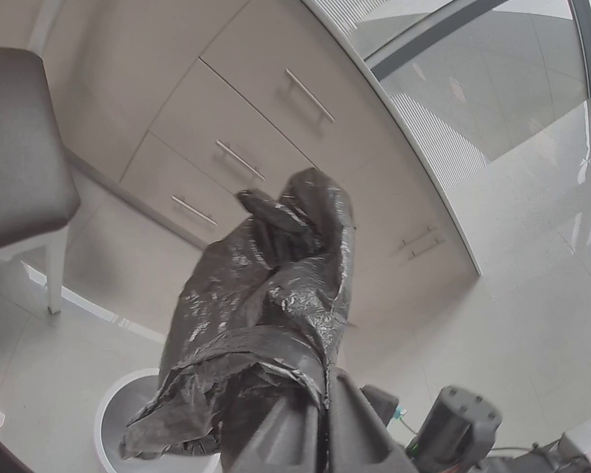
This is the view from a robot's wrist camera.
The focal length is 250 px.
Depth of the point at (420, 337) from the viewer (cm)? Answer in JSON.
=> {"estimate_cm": 98.8}
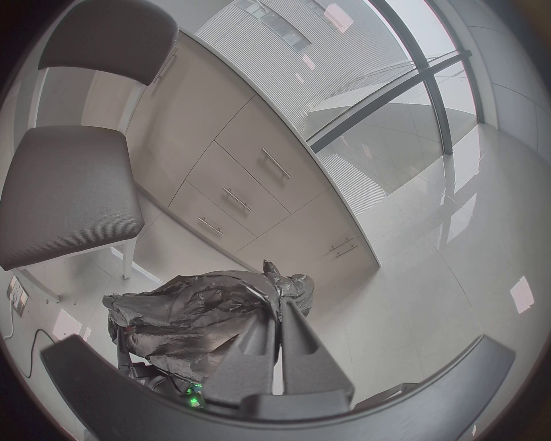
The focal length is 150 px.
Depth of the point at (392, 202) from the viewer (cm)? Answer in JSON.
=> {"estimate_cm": 113.9}
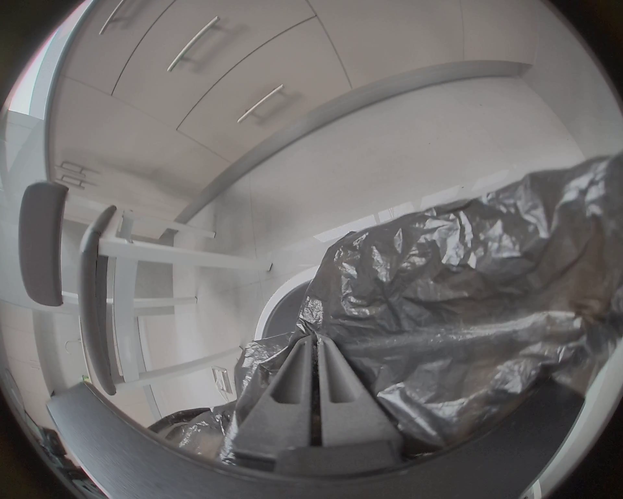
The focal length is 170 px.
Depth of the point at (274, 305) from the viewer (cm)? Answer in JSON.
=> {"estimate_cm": 18.1}
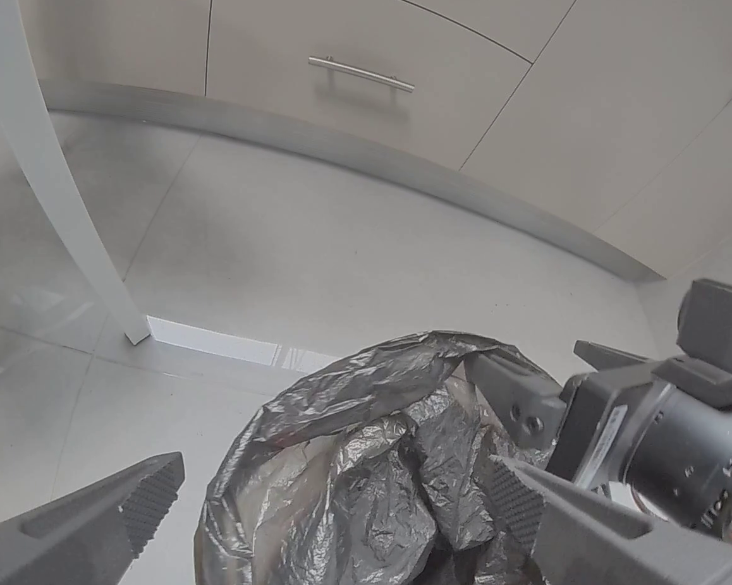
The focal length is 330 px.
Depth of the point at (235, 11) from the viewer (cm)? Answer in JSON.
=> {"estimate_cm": 33.6}
